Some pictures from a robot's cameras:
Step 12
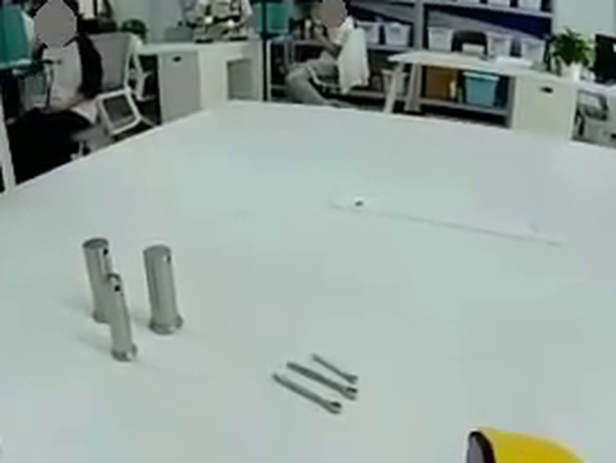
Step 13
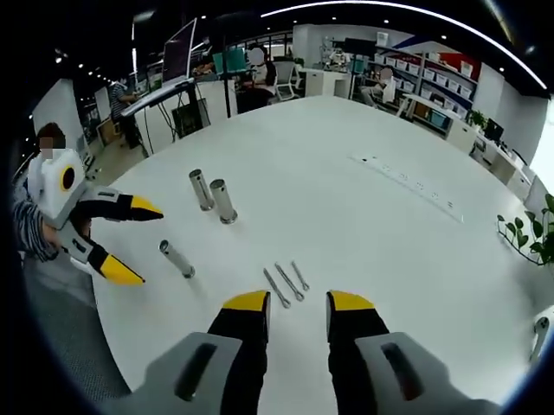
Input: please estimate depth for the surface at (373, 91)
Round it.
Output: 10 ft
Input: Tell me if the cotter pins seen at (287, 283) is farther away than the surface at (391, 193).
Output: No
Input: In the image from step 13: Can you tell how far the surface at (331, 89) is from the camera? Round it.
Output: 9 ft
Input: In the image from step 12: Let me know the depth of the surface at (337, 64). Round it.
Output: 14 ft
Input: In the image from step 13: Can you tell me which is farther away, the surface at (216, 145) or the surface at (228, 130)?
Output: The surface at (228, 130)
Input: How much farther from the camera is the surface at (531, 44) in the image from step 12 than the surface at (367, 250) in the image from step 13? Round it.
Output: 14 ft
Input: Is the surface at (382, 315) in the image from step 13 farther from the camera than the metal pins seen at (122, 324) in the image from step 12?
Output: No
